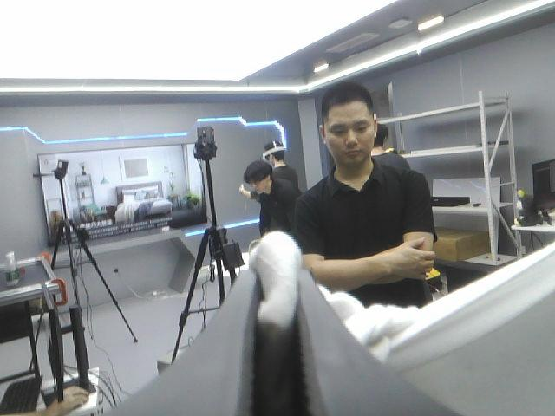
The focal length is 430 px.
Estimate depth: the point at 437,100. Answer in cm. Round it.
That's 517 cm.

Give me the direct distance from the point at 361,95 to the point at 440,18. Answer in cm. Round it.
Straight line: 374 cm.

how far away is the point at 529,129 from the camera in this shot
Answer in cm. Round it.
The depth is 440 cm.

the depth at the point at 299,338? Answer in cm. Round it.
Approximately 9 cm.

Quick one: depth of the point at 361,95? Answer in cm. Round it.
I'd say 149 cm.

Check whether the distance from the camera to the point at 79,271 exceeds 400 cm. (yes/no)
Yes.

